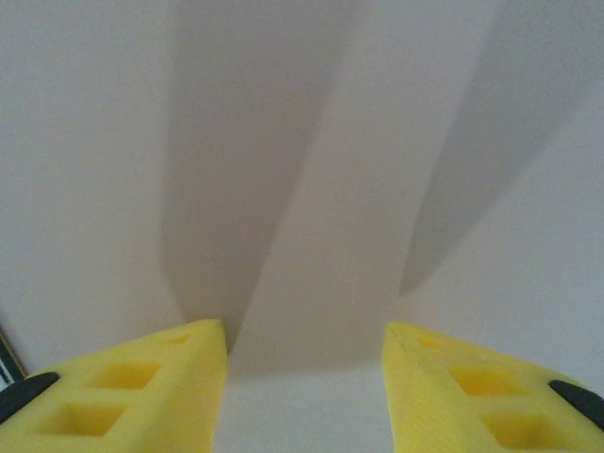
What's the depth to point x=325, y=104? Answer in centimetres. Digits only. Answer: 7.5
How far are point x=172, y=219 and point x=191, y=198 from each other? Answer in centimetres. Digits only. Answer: 0.6
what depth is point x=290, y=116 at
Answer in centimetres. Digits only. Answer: 7.5
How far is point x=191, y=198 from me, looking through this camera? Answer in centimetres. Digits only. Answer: 7.7
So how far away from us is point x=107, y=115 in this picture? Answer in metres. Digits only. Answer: 0.070
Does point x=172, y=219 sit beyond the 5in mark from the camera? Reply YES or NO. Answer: NO.
